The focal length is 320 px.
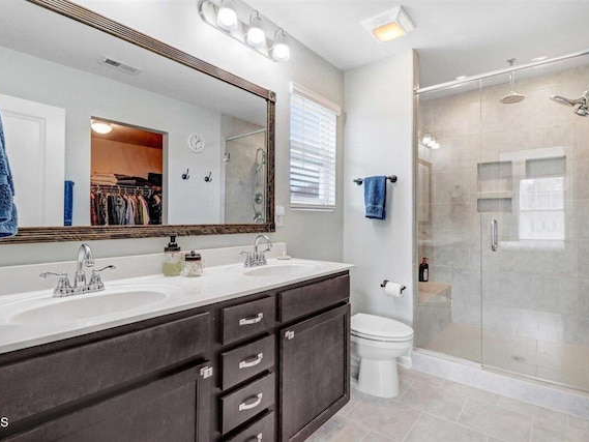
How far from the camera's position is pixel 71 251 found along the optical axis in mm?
1326

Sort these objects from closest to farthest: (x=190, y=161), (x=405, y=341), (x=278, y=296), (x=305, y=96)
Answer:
(x=278, y=296), (x=190, y=161), (x=405, y=341), (x=305, y=96)

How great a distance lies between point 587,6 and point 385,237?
1.94m

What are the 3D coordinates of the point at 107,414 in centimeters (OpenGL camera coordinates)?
(-51, -52, -88)

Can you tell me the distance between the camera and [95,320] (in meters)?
0.88

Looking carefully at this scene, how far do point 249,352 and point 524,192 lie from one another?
8.22 feet

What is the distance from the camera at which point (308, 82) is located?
97.5 inches

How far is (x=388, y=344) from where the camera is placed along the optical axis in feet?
6.57

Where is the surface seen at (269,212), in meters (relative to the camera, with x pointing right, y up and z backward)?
(-0.16, 0.06, -2.14)

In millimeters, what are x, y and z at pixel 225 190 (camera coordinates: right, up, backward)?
(-402, 175, -1870)

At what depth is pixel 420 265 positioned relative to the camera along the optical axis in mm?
2805

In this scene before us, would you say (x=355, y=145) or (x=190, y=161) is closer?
(x=190, y=161)

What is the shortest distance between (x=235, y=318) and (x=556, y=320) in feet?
8.83

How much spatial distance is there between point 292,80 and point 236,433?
2.15 metres

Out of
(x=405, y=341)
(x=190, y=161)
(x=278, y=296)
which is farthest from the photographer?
(x=405, y=341)

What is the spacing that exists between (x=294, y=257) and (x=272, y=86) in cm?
121

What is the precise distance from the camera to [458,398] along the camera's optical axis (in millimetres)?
2037

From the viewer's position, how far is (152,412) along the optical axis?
974mm

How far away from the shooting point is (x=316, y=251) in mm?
2548

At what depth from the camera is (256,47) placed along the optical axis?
2.02 meters

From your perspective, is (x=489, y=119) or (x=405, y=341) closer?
(x=405, y=341)

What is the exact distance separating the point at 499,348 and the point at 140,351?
2.59 meters

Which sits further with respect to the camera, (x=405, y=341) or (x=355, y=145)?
(x=355, y=145)
